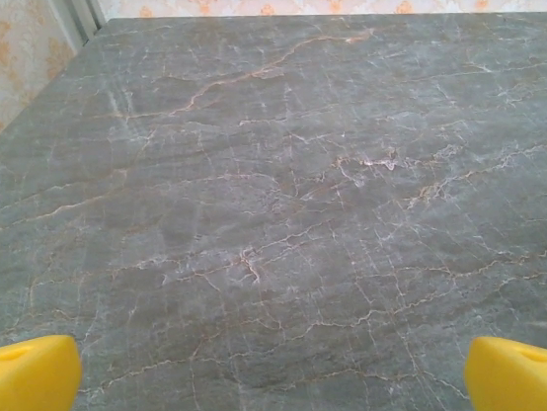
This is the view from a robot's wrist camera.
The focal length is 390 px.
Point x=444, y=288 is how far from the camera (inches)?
Depth: 7.3 inches.
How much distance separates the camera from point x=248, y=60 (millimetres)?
Close to 346 millimetres.
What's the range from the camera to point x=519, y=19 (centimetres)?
The camera is 35.5 centimetres from point x=519, y=19.
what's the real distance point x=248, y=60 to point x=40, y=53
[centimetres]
I get 23.7 centimetres.
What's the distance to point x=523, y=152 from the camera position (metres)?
It's about 0.243 metres away.
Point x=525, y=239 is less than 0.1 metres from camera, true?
nope
